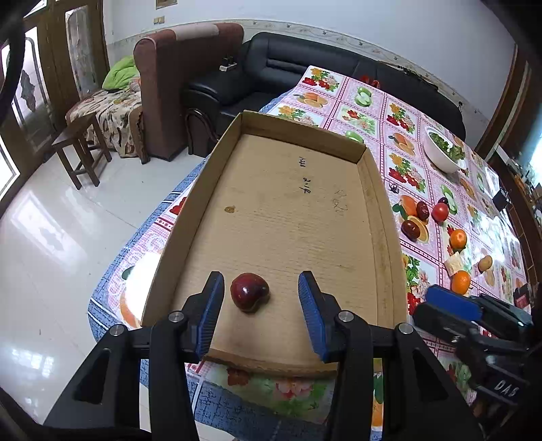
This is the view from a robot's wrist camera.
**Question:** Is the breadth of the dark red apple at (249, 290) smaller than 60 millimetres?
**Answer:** Yep.

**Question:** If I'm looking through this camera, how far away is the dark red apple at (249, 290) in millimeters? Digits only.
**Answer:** 149

